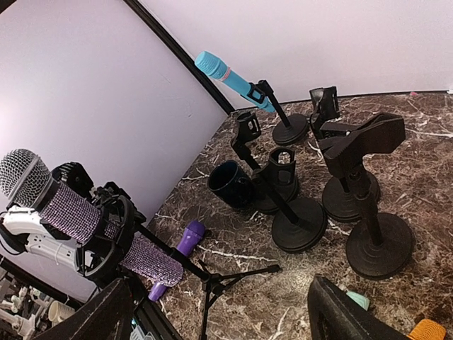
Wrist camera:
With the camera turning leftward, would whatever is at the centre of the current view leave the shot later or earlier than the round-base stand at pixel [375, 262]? Later.
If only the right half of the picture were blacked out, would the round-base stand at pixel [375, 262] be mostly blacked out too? Yes.
